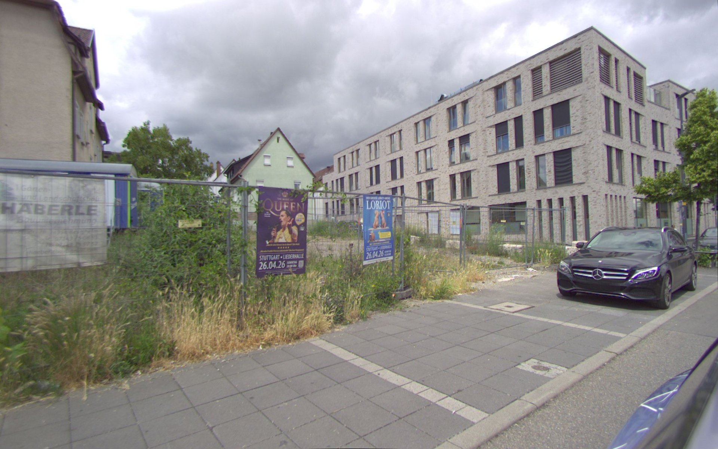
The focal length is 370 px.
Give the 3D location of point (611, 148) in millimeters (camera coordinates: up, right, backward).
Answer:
(4844, 18118, -26134)

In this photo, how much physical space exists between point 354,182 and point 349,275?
48.4 m

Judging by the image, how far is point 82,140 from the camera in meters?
19.0

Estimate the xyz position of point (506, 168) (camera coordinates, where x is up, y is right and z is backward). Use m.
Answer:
(4.17, 12.92, -31.49)

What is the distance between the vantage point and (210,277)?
5.45 metres

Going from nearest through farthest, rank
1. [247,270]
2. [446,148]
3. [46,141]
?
[247,270], [46,141], [446,148]

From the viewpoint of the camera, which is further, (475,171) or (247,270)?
(475,171)

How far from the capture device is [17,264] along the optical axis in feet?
11.2

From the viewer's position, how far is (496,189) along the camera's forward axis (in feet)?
109

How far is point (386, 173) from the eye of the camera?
47814 millimetres

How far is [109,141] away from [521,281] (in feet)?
98.6

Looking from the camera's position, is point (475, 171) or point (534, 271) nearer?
point (534, 271)

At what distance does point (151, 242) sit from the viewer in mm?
6084

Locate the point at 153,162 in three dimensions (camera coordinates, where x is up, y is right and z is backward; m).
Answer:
(6.13, -22.30, -41.31)

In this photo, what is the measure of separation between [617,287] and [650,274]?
54cm

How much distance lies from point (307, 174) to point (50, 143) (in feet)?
82.2

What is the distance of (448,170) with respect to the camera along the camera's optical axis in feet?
123

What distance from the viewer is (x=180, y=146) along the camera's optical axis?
39132 mm

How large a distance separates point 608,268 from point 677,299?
5.62 ft

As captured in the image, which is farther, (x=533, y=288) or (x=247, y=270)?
(x=533, y=288)

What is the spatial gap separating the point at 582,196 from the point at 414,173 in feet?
63.6

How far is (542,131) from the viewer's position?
28.5 meters

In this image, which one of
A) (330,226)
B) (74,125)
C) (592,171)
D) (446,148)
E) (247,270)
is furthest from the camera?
(446,148)
